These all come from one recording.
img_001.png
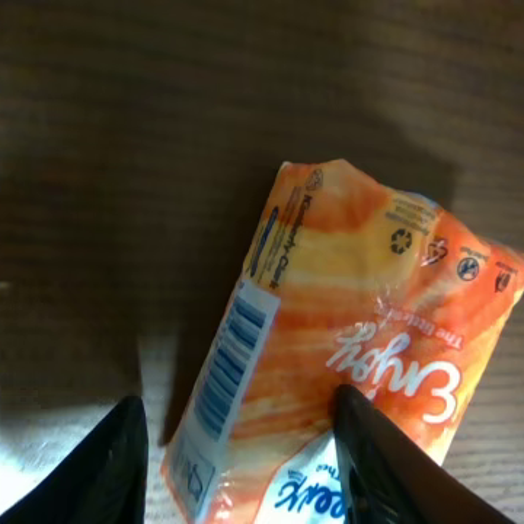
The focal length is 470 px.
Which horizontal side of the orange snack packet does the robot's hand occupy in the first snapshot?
Left.
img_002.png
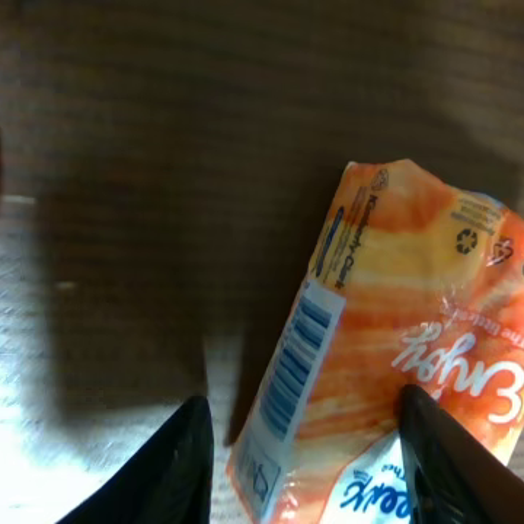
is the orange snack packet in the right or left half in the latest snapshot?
Right.
